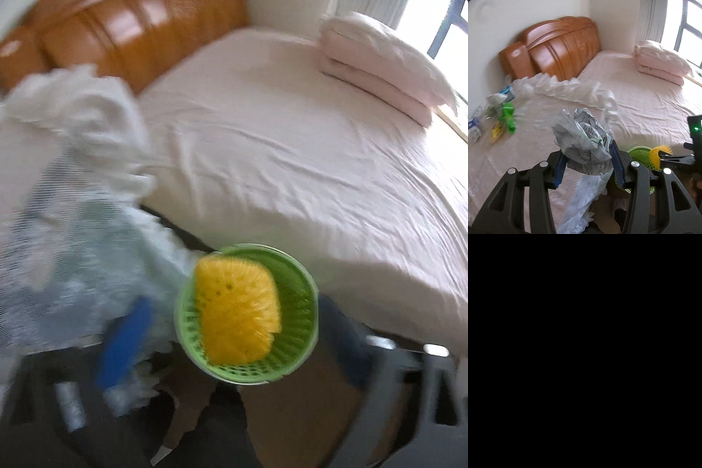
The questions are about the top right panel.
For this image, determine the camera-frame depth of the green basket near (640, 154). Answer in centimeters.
Approximately 57.5 centimeters.
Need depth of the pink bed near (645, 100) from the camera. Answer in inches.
31.2 inches, roughly.
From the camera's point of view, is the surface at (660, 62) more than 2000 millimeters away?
No.
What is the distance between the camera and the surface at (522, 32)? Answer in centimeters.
Estimated at 43.5 centimeters.
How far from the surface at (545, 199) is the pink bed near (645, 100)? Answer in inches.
About 36.0 inches, straight-line.
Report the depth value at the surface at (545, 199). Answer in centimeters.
I'd say 4.7 centimeters.
